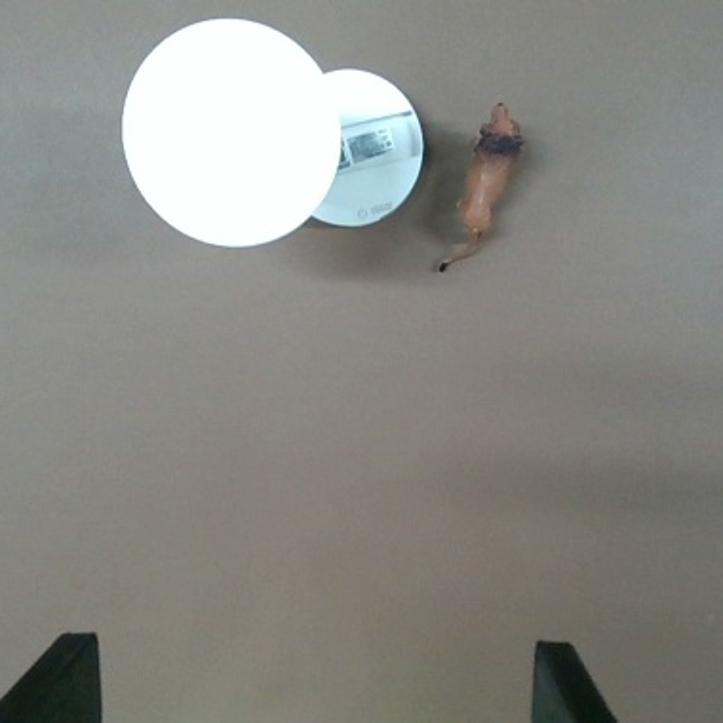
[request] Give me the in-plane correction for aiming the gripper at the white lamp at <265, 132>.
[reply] Left 43 millimetres / up 187 millimetres.
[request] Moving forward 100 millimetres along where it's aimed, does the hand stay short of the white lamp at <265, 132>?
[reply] Yes.
